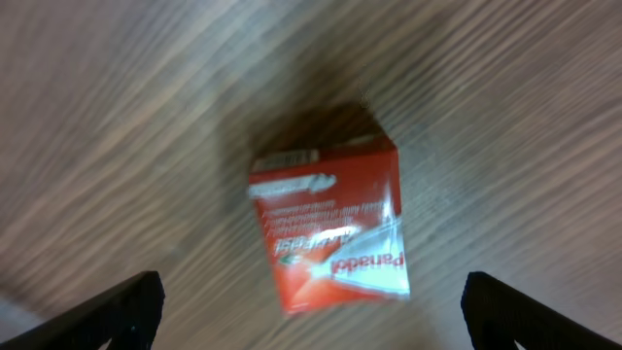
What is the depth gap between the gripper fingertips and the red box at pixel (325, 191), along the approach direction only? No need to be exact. 0.06 metres.
